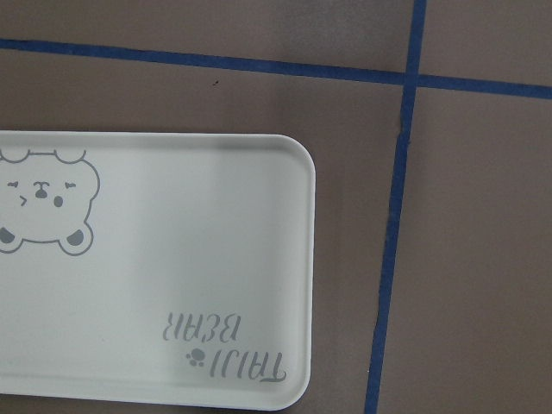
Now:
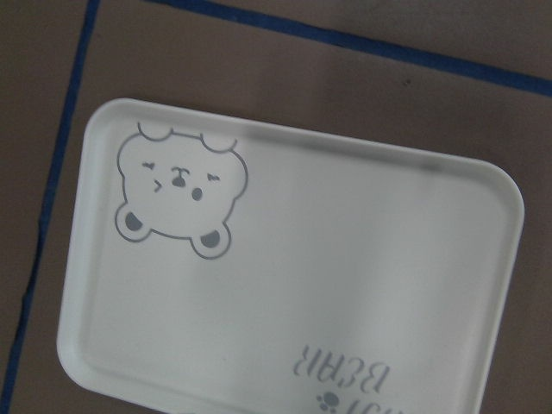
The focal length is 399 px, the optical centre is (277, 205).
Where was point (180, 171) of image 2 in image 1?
[41, 184]
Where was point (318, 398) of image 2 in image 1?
[187, 355]
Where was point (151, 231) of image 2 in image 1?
[23, 241]
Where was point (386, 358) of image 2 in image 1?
[236, 309]
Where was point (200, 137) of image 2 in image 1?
[54, 153]
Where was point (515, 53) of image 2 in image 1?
[289, 50]
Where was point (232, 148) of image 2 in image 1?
[82, 158]
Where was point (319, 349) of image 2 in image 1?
[181, 314]
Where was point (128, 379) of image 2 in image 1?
[21, 376]
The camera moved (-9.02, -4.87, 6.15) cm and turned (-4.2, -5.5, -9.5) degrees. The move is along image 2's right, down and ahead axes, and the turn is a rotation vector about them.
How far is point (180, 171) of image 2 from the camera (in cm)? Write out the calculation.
Same point in image 1: (41, 184)
Lens distortion: small
Corrected for the turn = (41, 184) rotated by (4.2, 5.5, 9.5) degrees = (97, 122)
Shift in x = 97 − 180 = -83 px
Pixels from centre = 97 − 277 = -180 px
Depth = (focal length × move right − pixels from centre × move ahead) ÷ shift = (399 × (-9.02) − (-180) × 6.15) ÷ (-83) = (-3598.98 − (-1107)) ÷ (-83) = -2491.98 ÷ (-83) = 30.0 cm
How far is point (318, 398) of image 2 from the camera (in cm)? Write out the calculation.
Same point in image 1: (187, 355)
Lens distortion: small
Corrected for the turn = (187, 355) rotated by (4.2, 5.5, 9.5) degrees = (208, 307)
Shift in x = 208 − 318 = -110 px
Pixels from centre = 208 − 277 = -69 px
Depth = (focal length × move right − pixels from centre × move ahead) ÷ shift = (399 × (-9.02) − (-69) × 6.15) ÷ (-110) = (-3598.98 − (-424.35)) ÷ (-110) = -3174.63 ÷ (-110) = 28.9 cm
